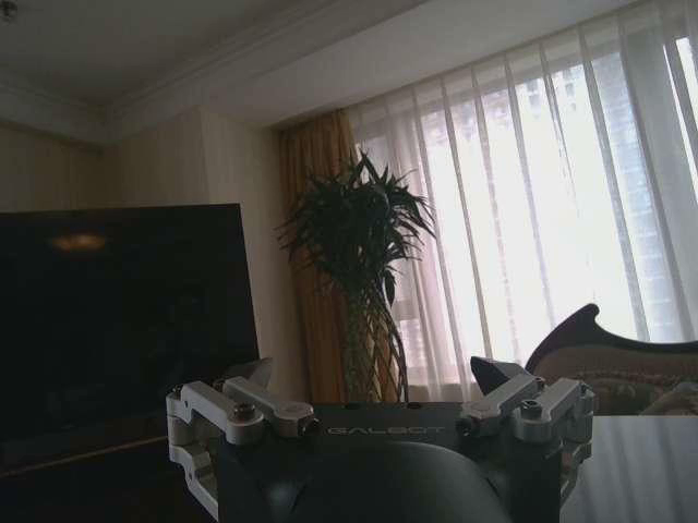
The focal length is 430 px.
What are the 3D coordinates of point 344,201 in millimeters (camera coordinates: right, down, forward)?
(-26, -278, 1790)

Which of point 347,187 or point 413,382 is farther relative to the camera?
point 413,382

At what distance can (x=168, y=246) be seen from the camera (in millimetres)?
1982

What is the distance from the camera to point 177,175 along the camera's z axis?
7.681 ft

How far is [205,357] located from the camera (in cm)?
196.5

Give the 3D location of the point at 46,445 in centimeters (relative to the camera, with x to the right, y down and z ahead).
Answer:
(-124.4, 72.7, 174.5)

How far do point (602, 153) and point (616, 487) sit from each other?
219.3 cm

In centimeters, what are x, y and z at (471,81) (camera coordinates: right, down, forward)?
(70.9, -109.2, 249.5)

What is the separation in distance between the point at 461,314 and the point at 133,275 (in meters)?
1.736

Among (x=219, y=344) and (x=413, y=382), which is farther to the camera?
(x=413, y=382)

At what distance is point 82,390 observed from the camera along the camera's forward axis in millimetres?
1799

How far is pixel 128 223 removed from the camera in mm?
1943

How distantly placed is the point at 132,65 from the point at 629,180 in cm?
263.5

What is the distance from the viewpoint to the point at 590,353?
1670mm

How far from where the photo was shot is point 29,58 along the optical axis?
6.747ft

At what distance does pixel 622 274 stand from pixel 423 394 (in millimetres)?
1254

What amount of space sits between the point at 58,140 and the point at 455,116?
90.06 inches

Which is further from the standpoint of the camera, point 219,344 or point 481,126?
point 481,126

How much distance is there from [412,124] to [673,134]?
1.345 metres

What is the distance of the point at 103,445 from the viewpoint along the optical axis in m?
1.779

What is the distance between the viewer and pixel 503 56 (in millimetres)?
2405
